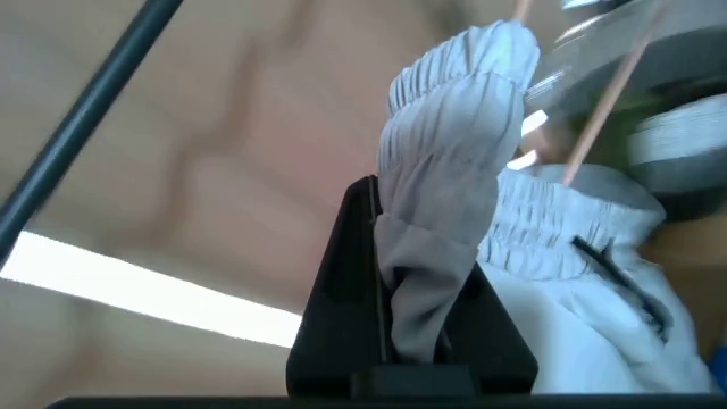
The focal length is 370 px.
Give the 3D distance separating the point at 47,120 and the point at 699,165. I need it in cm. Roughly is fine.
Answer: That's roughly 108 cm.
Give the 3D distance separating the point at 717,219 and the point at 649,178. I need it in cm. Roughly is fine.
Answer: That's roughly 32 cm.
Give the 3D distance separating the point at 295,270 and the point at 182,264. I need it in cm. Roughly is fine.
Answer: That's roughly 24 cm.
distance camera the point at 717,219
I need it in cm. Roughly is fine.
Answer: Roughly 90 cm from the viewpoint.
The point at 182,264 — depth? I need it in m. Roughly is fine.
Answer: It's about 0.55 m away.
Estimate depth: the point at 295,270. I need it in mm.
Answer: Roughly 740 mm.
